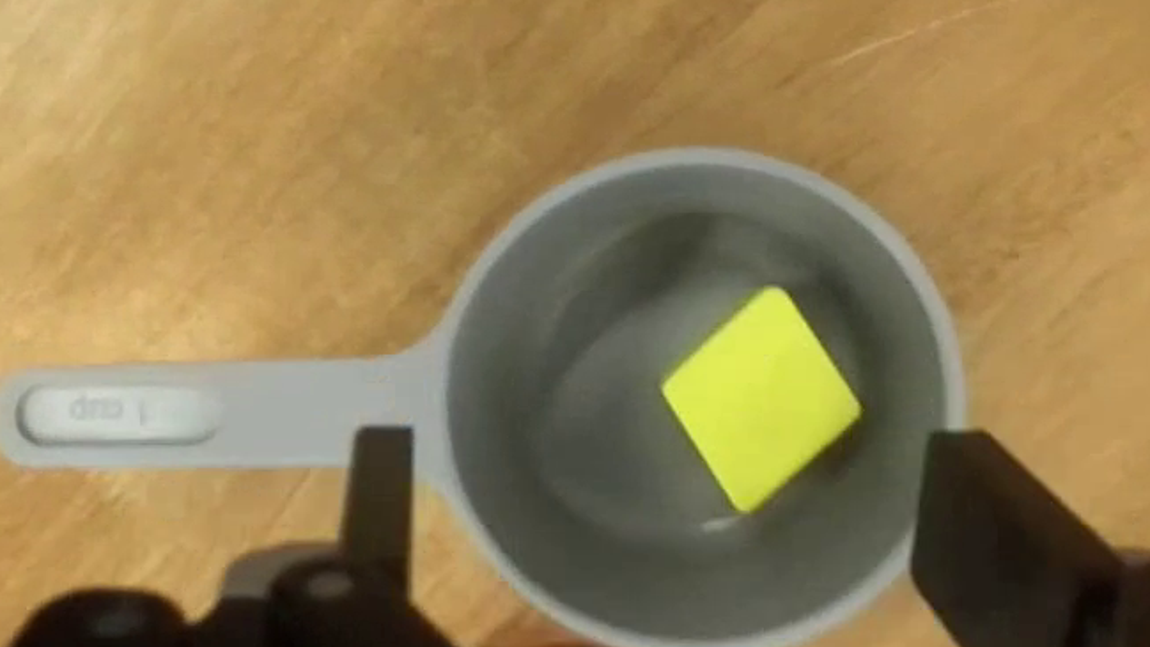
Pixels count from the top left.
Find the distance between the yellow block at x=757, y=396 and the grey measuring cup at x=679, y=576. (Unit: meters)
The distance is about 0.038 m.

To pick up the yellow block at x=757, y=396, how wide is it across, in meters?
Best guess: 0.029 m.

